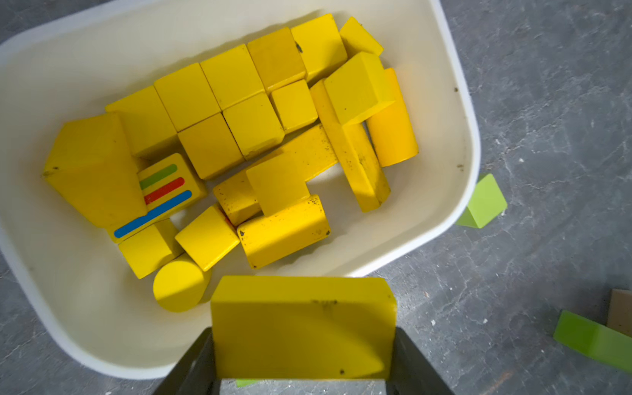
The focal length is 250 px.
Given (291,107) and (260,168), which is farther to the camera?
(291,107)

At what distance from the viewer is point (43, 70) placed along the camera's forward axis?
0.372 ft

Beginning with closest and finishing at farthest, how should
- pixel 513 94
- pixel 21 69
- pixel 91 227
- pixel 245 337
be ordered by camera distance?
pixel 245 337 < pixel 21 69 < pixel 91 227 < pixel 513 94

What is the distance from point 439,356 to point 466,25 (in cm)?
26.7

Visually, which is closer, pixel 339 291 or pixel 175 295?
pixel 339 291

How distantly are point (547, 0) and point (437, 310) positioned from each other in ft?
0.91

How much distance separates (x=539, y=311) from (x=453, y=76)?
233 millimetres

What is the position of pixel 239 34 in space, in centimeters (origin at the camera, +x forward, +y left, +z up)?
(15.6, 4.8, 9.5)

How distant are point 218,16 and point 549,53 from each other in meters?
0.29

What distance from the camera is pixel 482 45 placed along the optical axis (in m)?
0.23

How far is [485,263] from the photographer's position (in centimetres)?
23.6

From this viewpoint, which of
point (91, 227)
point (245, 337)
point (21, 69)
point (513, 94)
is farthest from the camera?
point (513, 94)

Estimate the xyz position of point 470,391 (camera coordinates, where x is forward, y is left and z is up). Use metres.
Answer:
(0.237, -0.138, -0.165)

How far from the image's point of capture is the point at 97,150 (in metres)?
0.12

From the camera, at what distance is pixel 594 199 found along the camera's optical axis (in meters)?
0.26

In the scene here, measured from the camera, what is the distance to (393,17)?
0.16 m

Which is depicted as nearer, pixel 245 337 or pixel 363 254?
pixel 245 337

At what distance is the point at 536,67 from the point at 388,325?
0.28 metres

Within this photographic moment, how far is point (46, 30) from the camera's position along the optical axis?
0.343 ft

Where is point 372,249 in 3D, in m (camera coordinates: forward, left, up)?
(0.152, -0.033, -0.029)

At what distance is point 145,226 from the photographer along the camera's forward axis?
148 millimetres

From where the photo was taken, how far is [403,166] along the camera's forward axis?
199 mm

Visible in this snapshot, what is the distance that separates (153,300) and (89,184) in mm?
76
